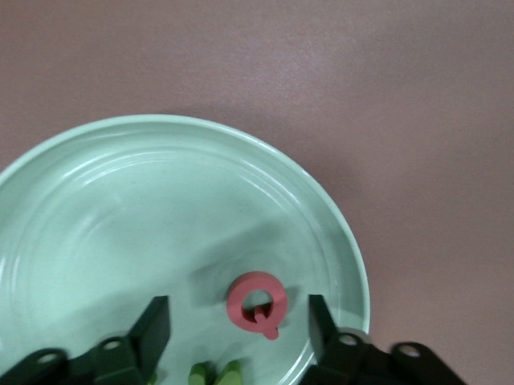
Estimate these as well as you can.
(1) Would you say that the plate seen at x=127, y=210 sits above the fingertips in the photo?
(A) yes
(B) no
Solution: (A)
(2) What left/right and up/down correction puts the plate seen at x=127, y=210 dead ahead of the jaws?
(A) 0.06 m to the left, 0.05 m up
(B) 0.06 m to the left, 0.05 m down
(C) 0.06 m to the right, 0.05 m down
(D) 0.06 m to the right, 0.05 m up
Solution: (A)
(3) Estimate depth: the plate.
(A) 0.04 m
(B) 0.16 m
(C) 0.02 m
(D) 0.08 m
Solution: (B)
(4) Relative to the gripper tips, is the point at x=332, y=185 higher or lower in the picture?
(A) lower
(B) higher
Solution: (B)
